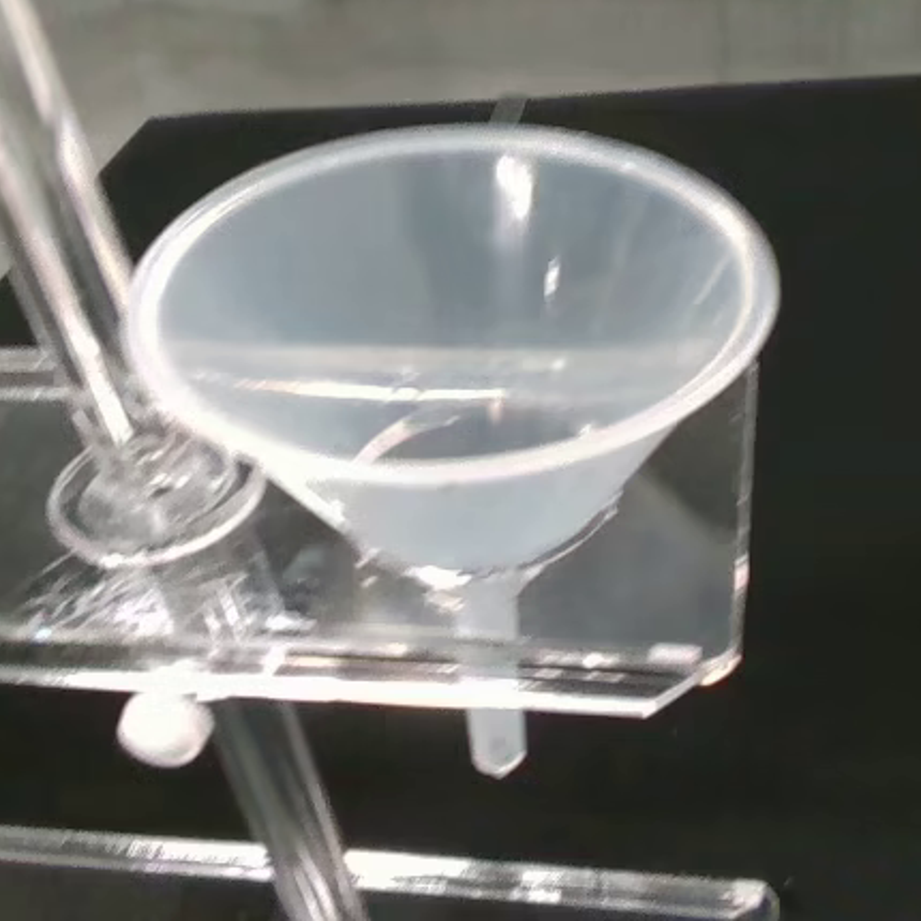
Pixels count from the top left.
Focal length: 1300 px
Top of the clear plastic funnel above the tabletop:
226 millimetres.
